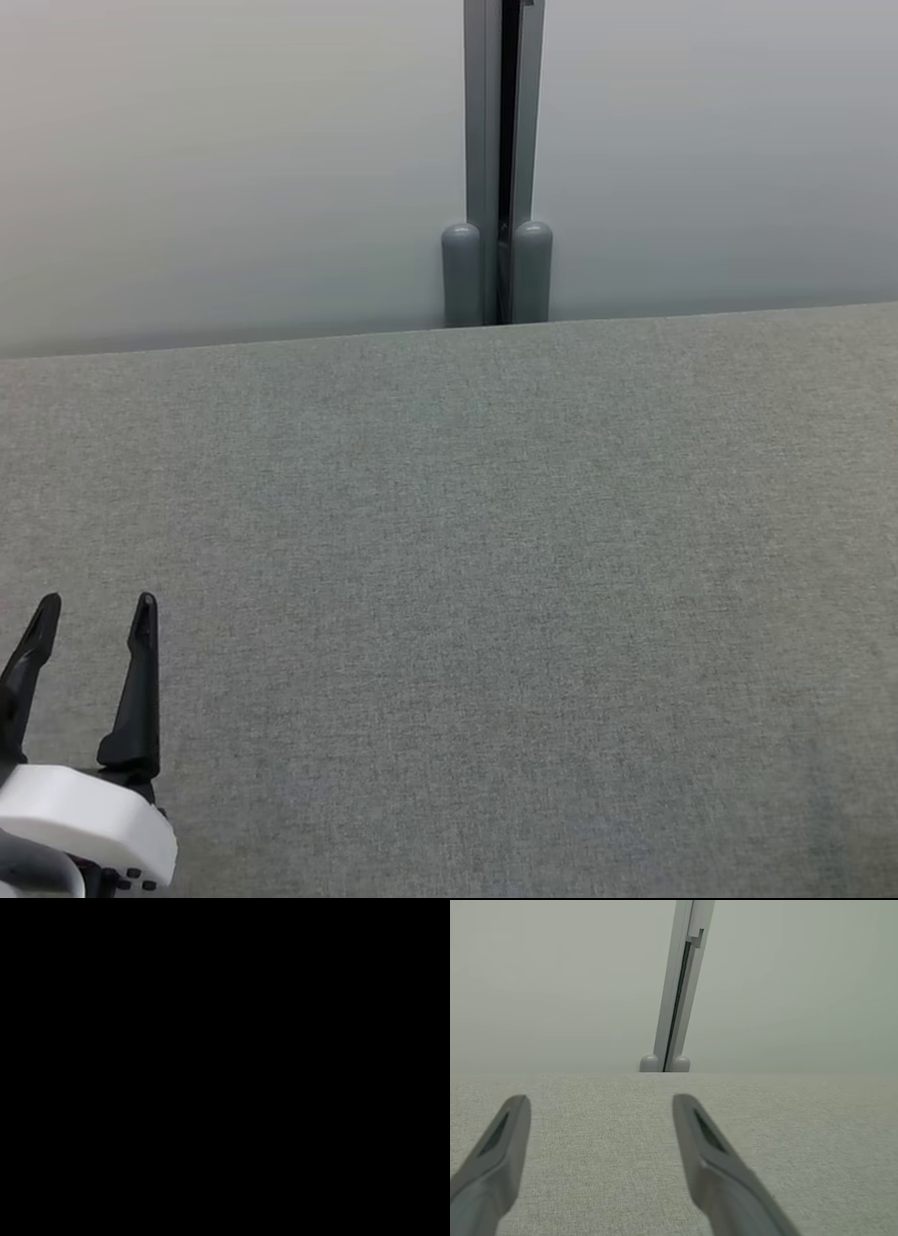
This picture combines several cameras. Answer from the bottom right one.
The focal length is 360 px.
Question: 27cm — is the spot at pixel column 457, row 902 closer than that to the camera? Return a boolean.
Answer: False

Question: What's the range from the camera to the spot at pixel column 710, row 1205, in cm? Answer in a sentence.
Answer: The spot at pixel column 710, row 1205 sits 7.9cm from the camera.

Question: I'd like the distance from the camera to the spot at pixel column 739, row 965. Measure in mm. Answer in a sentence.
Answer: The estimated depth of the spot at pixel column 739, row 965 from the camera is 754mm.

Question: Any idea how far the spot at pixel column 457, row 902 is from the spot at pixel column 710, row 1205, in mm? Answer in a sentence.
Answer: The distance separating the spot at pixel column 457, row 902 and the spot at pixel column 710, row 1205 is roughly 671mm.

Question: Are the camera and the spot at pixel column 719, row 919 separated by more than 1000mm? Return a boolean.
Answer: False

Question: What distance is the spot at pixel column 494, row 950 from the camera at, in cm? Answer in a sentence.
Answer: The range from the camera to the spot at pixel column 494, row 950 is 60.1cm.

